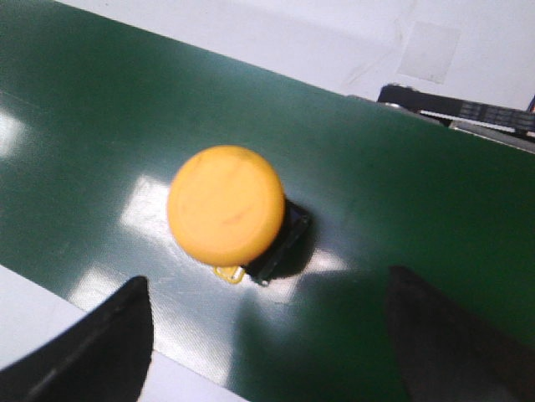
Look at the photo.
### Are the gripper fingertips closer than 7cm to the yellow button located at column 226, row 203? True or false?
True

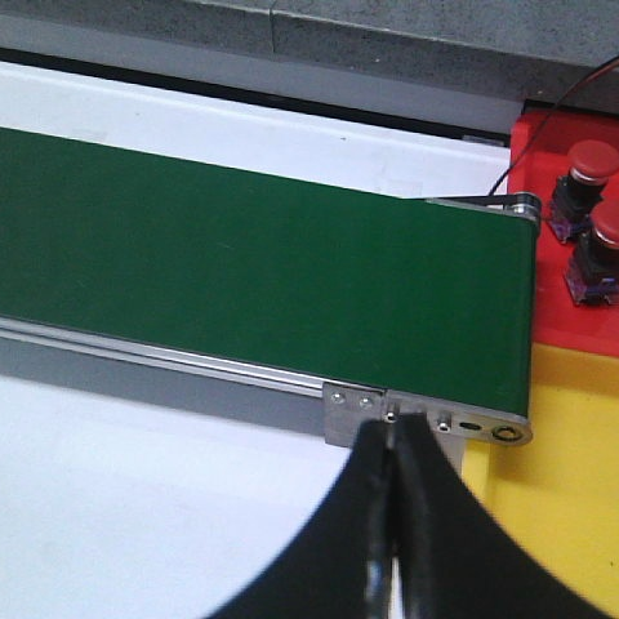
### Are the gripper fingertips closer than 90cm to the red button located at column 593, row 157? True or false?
True

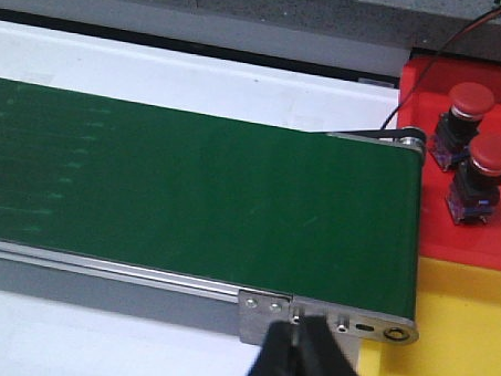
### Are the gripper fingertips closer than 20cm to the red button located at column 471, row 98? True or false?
False

